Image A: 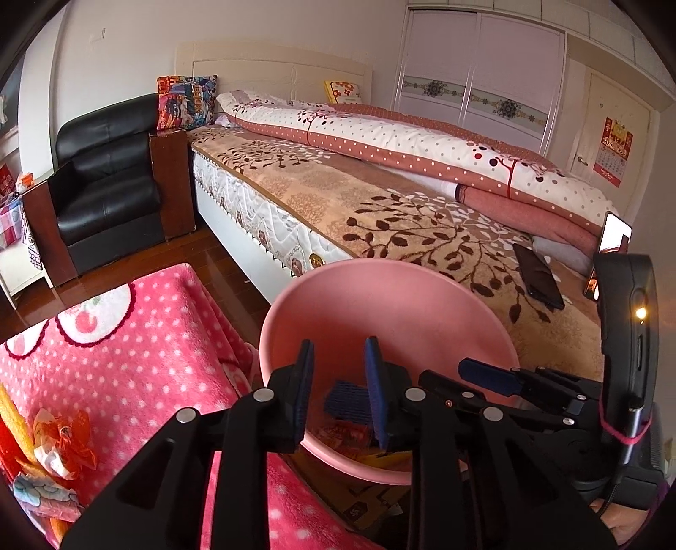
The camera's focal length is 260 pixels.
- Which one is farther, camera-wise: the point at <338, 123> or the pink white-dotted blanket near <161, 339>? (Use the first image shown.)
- the point at <338, 123>
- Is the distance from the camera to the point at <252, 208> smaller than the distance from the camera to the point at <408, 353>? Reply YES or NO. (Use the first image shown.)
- NO
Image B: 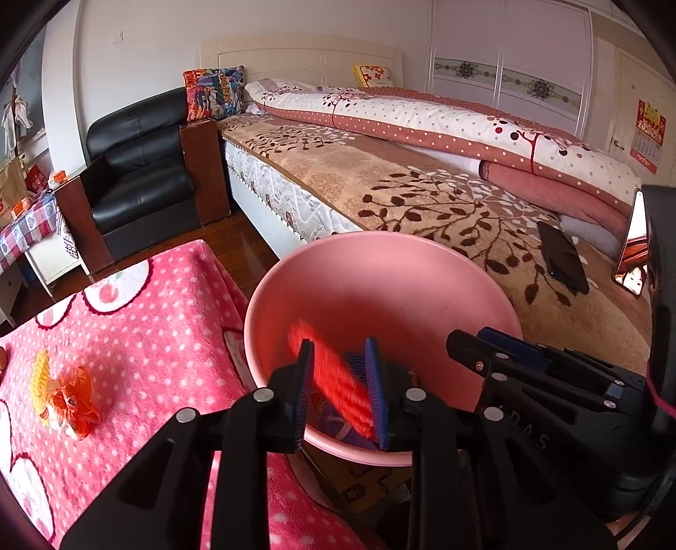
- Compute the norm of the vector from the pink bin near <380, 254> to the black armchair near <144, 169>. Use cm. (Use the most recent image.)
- around 146.0 centimeters
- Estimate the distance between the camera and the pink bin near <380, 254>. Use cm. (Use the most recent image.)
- around 28.2 centimeters
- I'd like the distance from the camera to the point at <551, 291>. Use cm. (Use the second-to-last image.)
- around 29.5 centimeters
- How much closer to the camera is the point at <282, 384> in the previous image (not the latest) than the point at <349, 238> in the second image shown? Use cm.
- 18.2 centimeters
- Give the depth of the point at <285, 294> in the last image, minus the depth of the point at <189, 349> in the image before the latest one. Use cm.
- 4.3 centimeters
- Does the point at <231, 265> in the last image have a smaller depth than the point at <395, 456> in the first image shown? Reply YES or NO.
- NO
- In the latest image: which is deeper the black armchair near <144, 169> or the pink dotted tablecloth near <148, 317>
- the black armchair
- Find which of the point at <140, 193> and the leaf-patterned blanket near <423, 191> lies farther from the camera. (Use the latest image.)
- the point at <140, 193>
